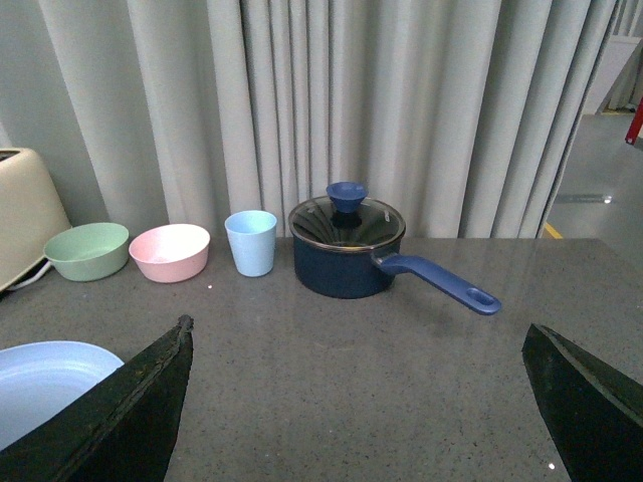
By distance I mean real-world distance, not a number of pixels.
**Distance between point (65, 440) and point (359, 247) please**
About 18.4 inches

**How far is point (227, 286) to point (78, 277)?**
About 8.8 inches

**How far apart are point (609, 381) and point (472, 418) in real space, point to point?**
About 14.5 inches

